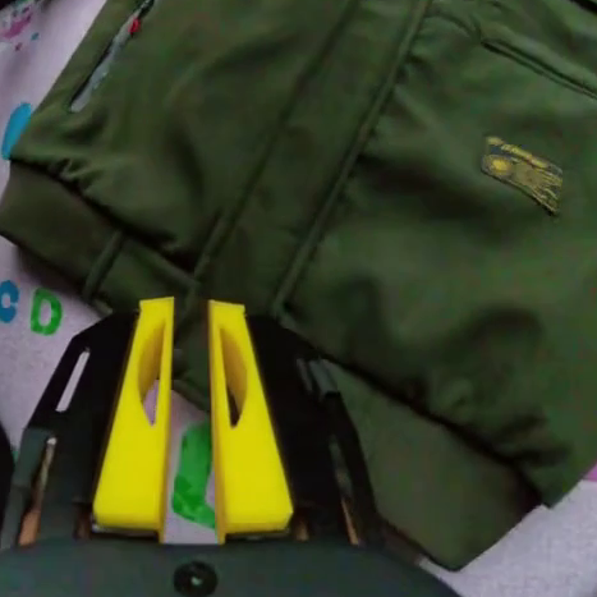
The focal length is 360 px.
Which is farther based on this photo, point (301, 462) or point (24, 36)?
point (24, 36)

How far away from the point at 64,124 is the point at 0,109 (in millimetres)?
155

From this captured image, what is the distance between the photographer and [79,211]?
198mm

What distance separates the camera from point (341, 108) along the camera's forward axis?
194 mm

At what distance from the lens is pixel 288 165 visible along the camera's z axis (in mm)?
195

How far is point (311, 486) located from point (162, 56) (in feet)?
0.905

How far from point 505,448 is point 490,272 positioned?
0.093 m

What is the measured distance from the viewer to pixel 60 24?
25.2 centimetres

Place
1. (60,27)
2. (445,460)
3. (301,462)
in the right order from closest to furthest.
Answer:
(301,462) → (445,460) → (60,27)

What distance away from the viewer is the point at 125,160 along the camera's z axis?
206 mm

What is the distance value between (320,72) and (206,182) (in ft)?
0.326

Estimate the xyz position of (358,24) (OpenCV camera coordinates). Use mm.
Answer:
(51, -176, 198)

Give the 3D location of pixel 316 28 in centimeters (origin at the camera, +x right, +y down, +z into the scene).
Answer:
(2.3, -17.6, 20.1)

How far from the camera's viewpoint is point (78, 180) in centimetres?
19.7

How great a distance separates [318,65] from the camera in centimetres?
19.8

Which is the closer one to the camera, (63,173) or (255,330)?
(255,330)

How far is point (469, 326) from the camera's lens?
0.593 feet

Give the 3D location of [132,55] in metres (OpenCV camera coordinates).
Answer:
(-0.117, -0.192, 0.218)

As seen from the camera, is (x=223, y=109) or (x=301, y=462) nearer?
(x=301, y=462)

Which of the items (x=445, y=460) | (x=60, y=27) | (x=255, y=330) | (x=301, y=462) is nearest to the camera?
(x=301, y=462)

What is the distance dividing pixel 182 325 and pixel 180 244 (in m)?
0.047

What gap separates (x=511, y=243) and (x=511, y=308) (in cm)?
3.5

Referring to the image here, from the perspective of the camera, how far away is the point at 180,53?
0.688 feet
